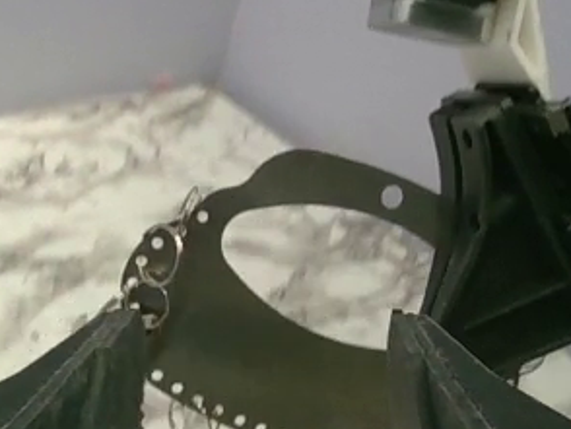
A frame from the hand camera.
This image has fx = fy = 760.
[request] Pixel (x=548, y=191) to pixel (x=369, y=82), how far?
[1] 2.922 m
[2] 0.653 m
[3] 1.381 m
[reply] 2
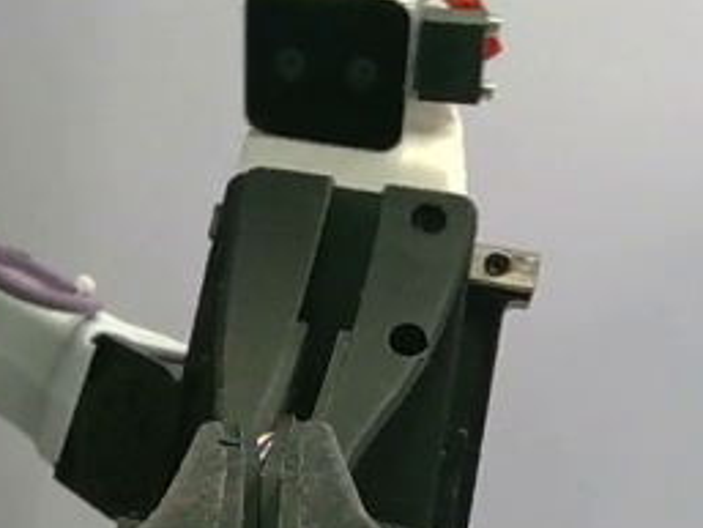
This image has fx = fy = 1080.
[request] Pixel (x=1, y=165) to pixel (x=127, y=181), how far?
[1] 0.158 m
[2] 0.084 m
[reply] 2
